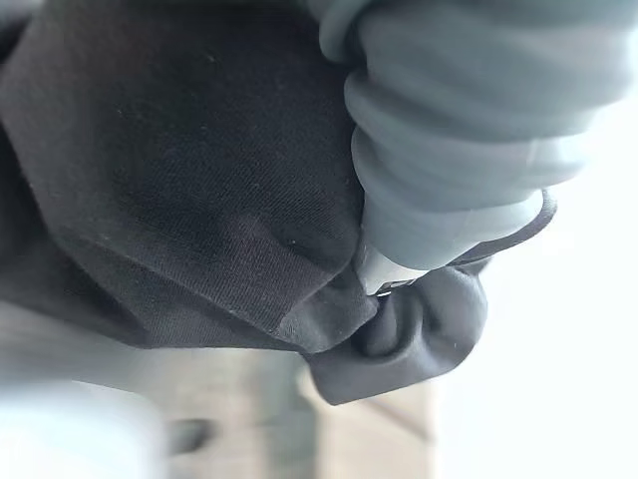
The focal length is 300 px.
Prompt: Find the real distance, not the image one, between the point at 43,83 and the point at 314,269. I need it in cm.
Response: ~8.3 cm.

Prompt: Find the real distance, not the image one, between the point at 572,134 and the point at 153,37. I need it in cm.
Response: ~9.6 cm.

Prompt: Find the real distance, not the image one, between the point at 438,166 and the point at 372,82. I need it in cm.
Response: ~2.4 cm.

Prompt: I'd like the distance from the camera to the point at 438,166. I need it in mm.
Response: ~70 mm.

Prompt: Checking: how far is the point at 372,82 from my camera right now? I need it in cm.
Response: ~6.7 cm.

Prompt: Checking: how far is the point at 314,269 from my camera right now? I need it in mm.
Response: ~77 mm.

